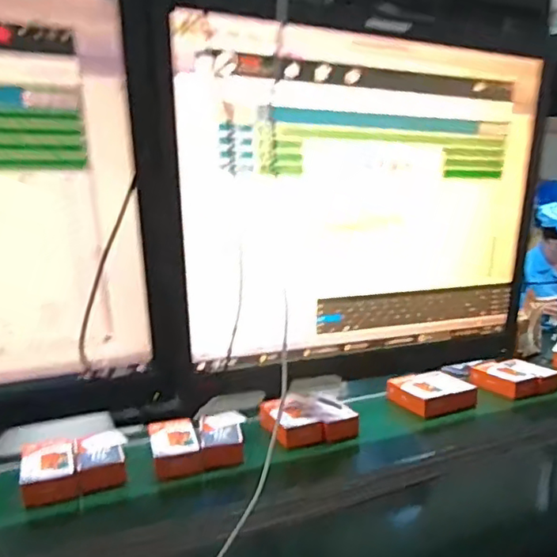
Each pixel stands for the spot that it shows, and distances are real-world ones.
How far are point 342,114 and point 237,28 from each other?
105mm

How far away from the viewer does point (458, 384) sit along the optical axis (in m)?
1.60

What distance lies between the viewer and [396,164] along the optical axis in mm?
517

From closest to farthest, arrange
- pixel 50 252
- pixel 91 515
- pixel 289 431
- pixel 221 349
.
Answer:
pixel 50 252 → pixel 221 349 → pixel 91 515 → pixel 289 431

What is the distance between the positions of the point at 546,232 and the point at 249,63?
235.4 centimetres

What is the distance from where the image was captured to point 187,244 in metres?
0.48

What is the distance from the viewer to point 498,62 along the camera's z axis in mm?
529

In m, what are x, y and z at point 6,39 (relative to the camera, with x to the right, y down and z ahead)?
(-0.166, -0.145, 0.403)

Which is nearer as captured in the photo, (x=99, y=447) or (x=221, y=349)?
(x=221, y=349)

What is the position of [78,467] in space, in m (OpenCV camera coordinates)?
(-0.428, 0.415, 1.251)

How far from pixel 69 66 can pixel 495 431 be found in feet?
5.39

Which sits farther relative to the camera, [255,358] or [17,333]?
[255,358]

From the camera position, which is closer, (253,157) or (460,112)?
(253,157)

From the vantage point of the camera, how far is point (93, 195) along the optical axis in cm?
44.8

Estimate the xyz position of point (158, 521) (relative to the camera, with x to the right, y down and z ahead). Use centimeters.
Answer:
(-27.4, 56.0, 128.9)

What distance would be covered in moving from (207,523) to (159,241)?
1.01 meters

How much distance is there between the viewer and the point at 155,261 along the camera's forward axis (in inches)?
18.65

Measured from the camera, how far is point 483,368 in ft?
6.03

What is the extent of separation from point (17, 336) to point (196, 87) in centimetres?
23.0

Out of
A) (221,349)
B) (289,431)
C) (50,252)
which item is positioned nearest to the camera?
(50,252)

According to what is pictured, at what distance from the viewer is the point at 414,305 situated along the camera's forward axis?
563 mm

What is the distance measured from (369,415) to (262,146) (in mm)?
1318

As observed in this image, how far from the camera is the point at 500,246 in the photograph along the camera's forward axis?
0.58m
